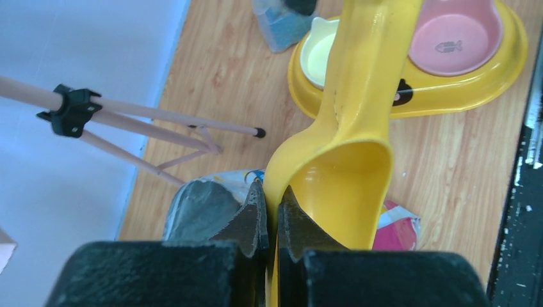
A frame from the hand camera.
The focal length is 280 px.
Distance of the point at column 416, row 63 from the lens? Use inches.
About 16.7 inches

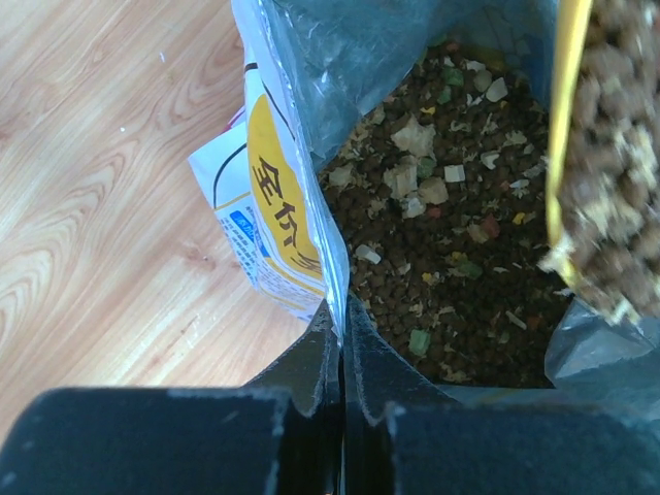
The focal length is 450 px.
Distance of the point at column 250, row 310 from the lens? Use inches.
About 15.5 inches

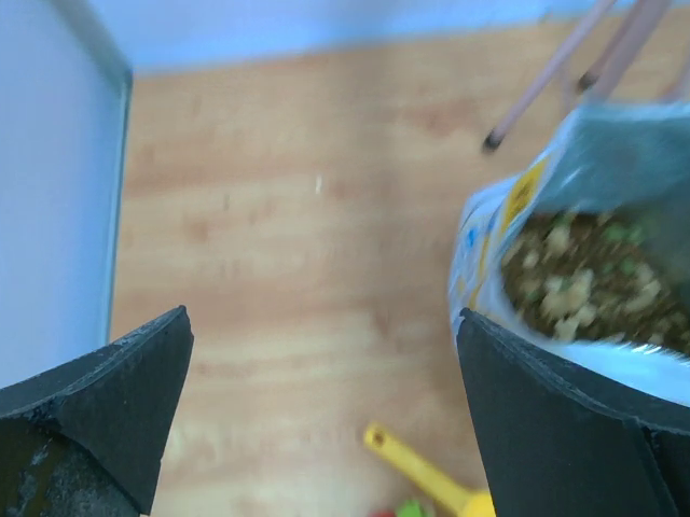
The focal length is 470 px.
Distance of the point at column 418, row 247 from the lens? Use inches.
About 21.9 inches

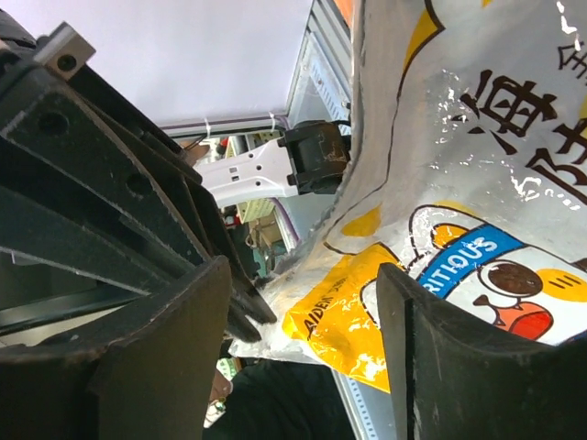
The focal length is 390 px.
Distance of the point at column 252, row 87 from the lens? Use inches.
About 30.5 inches

